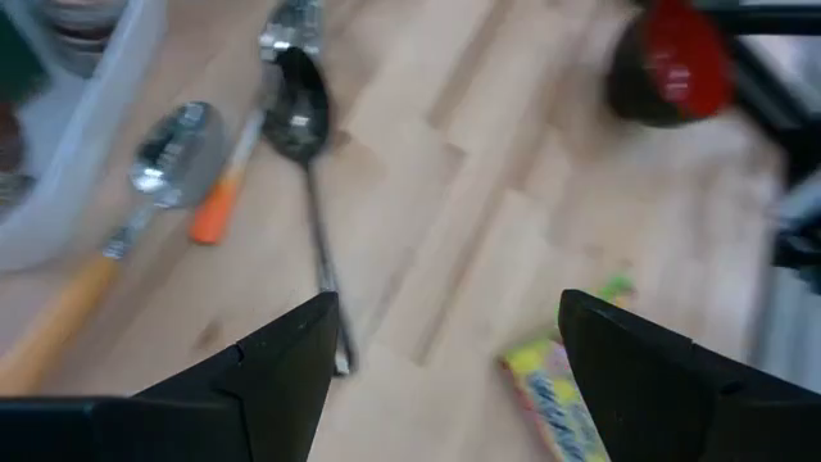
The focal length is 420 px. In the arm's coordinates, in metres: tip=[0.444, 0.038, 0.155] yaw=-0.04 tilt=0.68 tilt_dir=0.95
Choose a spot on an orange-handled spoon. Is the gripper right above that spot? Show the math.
Orange-handled spoon: at (160, 143)
Where the gripper would land: (323, 315)
Offset right in the image ~ -0.096 m
Offset up in the image ~ 0.091 m
Image right, in the arm's axes = (cos(yaw), sin(yaw)) = (cos(-0.04), sin(-0.04)) = (0.999, -0.040)
Image up, in the arm's axes = (-sin(yaw), cos(yaw)) = (0.040, 0.999)
Move = offset right * image right + offset up * image up = -0.096 * (0.999, -0.040) + 0.091 * (0.040, 0.999) = (-0.092, 0.095) m
Target = tip + move = (0.444, 0.038) + (-0.092, 0.095) = (0.352, 0.133) m
Length of the move = sqrt((-0.092)**2 + 0.095**2) = 0.132 m
Lined up (within 0.02 m)? 0.132 >= 0.02, so no
